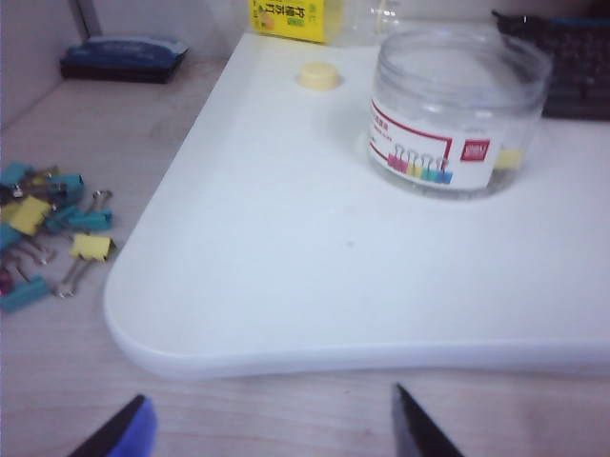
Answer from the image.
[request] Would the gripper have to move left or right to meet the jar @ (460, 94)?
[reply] That's right.
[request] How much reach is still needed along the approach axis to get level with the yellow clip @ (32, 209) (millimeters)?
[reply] Looks like 209 mm.
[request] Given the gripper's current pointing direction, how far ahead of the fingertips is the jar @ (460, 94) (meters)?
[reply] 0.167 m from the fingertips.
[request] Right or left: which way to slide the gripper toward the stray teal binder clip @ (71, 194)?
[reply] I'd say left.
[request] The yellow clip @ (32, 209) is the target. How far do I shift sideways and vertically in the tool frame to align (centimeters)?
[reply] Go 19.1 cm left and 5.7 cm down.
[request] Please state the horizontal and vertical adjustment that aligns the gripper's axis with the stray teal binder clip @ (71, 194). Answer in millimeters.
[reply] You'd move 177 mm left and 58 mm down.
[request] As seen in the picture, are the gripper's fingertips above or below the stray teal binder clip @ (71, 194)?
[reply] In the picture, the gripper's fingertips are below the stray teal binder clip @ (71, 194).
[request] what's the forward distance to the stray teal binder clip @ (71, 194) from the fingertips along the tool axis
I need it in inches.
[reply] 9.3 in more.
